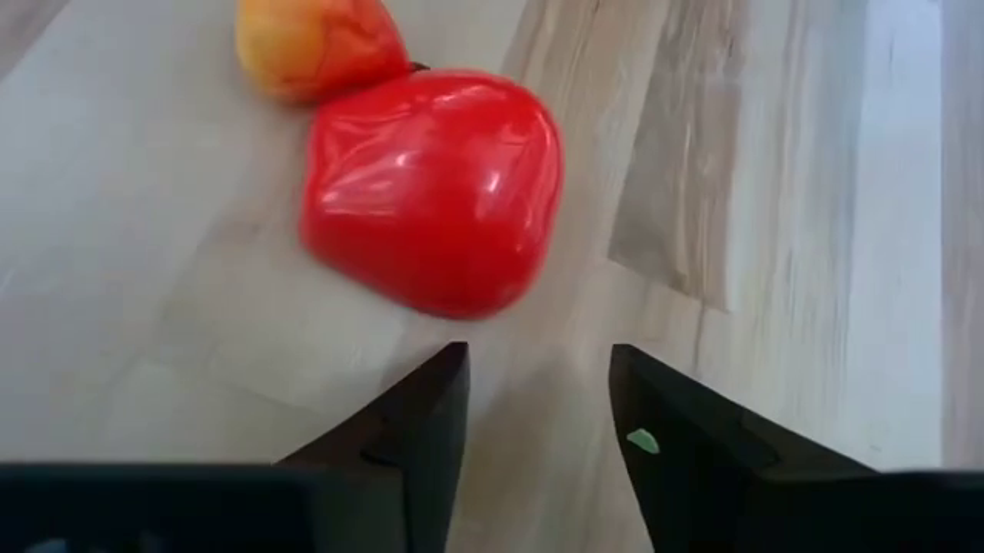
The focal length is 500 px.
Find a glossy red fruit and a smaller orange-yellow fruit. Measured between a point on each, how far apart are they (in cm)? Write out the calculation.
Glossy red fruit: pixel (431, 194), depth ≈ 9.3 cm
Smaller orange-yellow fruit: pixel (315, 43), depth ≈ 9.5 cm
Offset in the image plane ≈ 3.7 cm
Depth offset = 9.5 − 9.3 = 0.2 cm
Total distance = √(offset in the image plane² + depth offset²) = √(3.7² + 0.2²) = 3.7 cm
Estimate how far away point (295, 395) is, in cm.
9.8
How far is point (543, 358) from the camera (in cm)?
11.8
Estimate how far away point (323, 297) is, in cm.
10.4
